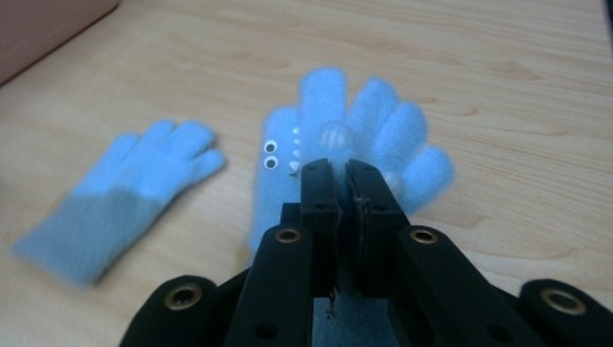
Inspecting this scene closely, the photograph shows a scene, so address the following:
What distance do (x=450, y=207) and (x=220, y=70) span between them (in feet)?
0.737

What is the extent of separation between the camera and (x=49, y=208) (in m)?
0.210

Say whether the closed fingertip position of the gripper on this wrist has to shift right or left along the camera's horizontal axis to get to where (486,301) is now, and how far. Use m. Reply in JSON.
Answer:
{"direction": "right", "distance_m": 0.022}

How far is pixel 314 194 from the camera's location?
9.0 cm

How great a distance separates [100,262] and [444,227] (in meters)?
0.203

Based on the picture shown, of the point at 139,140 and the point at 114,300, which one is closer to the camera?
the point at 114,300

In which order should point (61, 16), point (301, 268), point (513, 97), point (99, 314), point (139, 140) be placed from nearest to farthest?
point (301, 268), point (99, 314), point (139, 140), point (513, 97), point (61, 16)

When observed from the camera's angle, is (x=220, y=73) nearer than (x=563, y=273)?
No

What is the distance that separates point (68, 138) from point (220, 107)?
0.121m

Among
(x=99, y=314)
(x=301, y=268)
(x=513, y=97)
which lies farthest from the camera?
(x=513, y=97)

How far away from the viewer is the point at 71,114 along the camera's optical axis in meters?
0.261

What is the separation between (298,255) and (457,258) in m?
0.033

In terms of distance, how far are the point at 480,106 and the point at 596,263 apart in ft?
0.433

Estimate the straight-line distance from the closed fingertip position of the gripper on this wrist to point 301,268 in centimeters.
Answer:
5.1

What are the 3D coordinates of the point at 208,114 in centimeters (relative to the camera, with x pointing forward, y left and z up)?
(25.5, 7.8, 4.8)

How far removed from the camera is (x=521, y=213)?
0.199 m

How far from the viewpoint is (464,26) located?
1.040ft

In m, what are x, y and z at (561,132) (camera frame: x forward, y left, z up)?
(0.236, -0.194, 0.032)

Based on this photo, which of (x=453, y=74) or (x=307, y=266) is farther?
(x=453, y=74)

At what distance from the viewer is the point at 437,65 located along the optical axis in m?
0.283

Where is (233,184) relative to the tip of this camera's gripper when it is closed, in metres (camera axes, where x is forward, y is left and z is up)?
(0.104, 0.058, 0.001)

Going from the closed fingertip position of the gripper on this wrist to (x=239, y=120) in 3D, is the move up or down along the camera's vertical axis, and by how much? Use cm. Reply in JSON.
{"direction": "up", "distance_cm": 5.1}

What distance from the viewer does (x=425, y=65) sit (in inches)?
11.15

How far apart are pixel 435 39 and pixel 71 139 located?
1.097ft

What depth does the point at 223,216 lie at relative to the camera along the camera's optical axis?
0.668 ft

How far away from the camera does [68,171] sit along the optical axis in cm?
22.7

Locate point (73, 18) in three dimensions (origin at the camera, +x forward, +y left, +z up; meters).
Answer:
(0.316, 0.235, 0.158)
